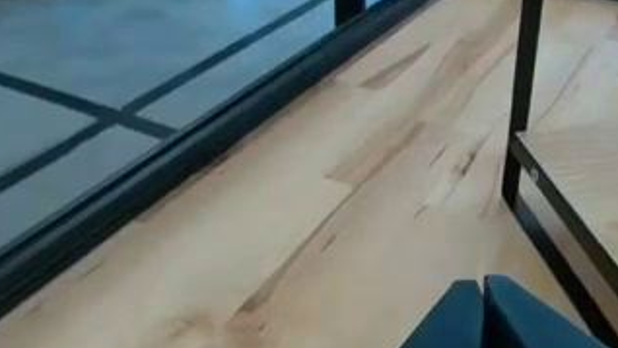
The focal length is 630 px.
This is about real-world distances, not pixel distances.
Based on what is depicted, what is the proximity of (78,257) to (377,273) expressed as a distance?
0.16 metres

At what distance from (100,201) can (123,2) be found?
282.1 centimetres

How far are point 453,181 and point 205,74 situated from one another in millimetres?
2066

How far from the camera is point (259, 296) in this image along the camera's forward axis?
318 millimetres

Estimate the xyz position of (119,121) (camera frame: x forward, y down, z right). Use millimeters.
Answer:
(2124, -163, -582)

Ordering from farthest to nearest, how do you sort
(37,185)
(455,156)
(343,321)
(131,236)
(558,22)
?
(37,185) > (558,22) > (455,156) > (131,236) > (343,321)

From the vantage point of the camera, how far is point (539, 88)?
47.0 cm

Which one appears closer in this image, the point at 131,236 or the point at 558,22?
the point at 131,236

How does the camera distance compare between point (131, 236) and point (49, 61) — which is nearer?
point (131, 236)

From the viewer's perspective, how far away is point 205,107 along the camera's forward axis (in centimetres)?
215.9

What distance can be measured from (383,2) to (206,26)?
7.330ft

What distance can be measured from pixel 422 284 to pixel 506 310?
0.755 ft

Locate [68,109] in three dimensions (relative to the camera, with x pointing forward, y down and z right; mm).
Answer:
(2205, -205, -759)

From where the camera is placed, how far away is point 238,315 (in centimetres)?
30.8

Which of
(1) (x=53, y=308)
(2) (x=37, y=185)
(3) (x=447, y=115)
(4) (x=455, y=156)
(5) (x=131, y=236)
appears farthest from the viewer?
(2) (x=37, y=185)

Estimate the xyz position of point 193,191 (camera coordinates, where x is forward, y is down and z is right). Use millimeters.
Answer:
(395, 11, -67)

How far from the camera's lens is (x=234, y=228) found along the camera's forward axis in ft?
1.19

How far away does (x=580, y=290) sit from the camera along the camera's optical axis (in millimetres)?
294

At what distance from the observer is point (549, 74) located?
1.610ft

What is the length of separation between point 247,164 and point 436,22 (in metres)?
0.27

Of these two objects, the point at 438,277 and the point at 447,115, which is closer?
the point at 438,277

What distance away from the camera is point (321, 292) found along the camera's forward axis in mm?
314

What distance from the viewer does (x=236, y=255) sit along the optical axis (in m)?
0.34
